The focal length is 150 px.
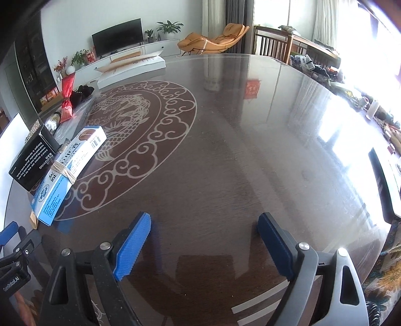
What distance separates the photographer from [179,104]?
22.7 centimetres

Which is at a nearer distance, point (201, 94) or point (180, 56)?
point (201, 94)

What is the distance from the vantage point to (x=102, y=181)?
146mm

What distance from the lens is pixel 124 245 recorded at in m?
0.073

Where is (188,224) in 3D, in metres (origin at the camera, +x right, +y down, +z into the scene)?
(-0.012, 0.043, 0.121)

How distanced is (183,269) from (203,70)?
40.9 centimetres

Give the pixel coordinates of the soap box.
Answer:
[32,160]

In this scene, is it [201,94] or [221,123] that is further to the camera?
[201,94]

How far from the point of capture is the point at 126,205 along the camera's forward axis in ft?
0.426

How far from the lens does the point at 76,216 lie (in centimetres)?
11.9

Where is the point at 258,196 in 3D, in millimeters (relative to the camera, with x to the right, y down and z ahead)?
(51, 22, 135)

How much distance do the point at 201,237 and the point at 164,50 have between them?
294.7cm

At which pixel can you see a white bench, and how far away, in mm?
[129,67], 339 mm

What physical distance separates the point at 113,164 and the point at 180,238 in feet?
0.378

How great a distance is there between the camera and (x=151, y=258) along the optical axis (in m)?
0.103

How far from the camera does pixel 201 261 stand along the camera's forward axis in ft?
0.340

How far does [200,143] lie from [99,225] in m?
0.140

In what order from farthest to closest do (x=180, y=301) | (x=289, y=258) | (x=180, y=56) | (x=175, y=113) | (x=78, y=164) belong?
(x=180, y=56), (x=175, y=113), (x=78, y=164), (x=180, y=301), (x=289, y=258)

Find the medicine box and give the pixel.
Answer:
(67,170)

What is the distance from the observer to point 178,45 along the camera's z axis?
155.3 cm
